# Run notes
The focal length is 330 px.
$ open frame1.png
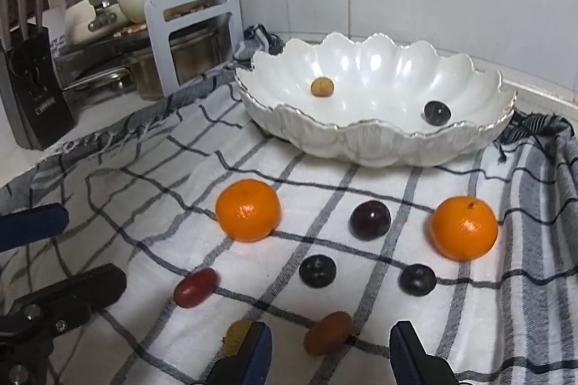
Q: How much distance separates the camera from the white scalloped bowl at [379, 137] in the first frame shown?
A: 21 cm.
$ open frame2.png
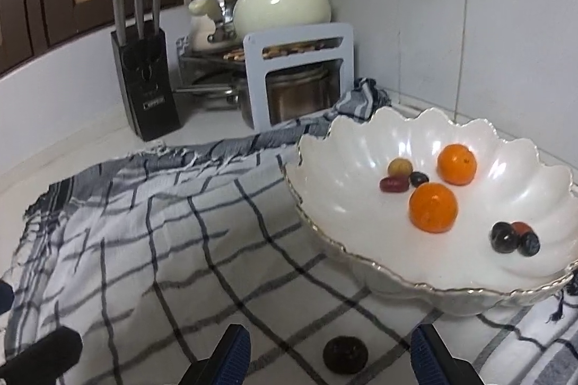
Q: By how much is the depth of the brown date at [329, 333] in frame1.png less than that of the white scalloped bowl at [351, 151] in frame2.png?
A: 18 cm.
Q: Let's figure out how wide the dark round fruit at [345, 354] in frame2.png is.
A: 3 cm.
